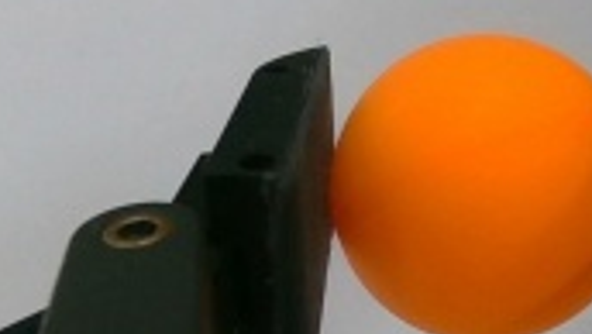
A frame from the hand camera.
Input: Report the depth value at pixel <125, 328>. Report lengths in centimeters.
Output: Roughly 6.7 cm.
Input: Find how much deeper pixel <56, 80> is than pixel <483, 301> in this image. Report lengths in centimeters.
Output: Roughly 21.3 cm.
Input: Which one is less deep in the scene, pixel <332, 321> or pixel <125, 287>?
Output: Pixel <125, 287>.
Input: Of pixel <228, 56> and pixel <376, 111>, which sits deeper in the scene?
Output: Pixel <228, 56>.
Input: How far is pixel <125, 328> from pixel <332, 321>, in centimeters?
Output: Roughly 17.5 cm.
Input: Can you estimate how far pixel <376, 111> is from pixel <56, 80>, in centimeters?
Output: Roughly 23.1 cm.
